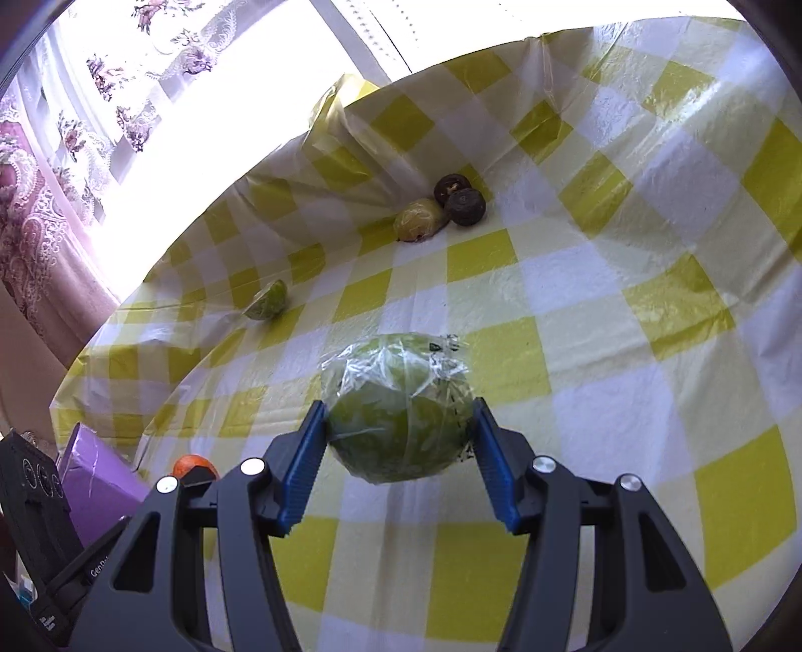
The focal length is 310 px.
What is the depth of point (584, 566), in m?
0.07
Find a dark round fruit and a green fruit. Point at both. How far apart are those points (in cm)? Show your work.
Dark round fruit: at (466, 207), depth: about 27.1 cm
Green fruit: at (396, 394), depth: about 9.5 cm
Gap across the image: about 15.0 cm
Depth gap = 27.1 - 9.5 = 17.6 cm
Distance = sqrt(gap across the image^2 + depth gap^2) = sqrt(15.0^2 + 17.6^2) = 23.1 cm
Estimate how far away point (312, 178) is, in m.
0.34
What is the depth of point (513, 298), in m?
0.19
